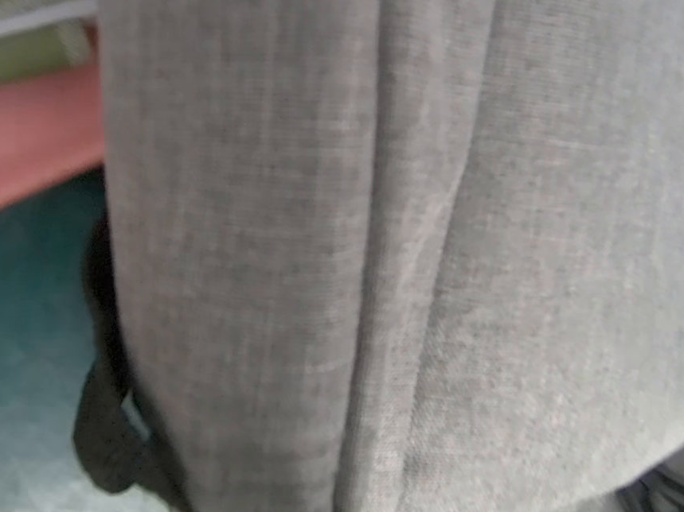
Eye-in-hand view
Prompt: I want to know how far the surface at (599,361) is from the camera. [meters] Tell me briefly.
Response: It's 0.124 meters away.

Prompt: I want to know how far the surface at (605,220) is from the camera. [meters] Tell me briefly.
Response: It's 0.112 meters away.

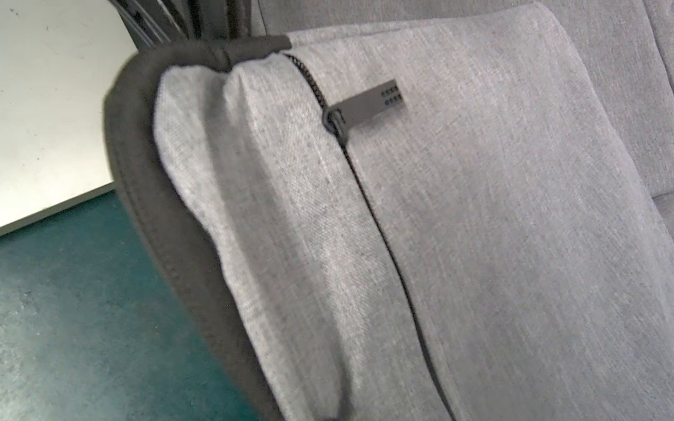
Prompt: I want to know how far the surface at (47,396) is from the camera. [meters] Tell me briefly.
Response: It's 0.154 meters away.

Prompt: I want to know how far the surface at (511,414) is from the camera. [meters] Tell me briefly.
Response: It's 0.148 meters away.

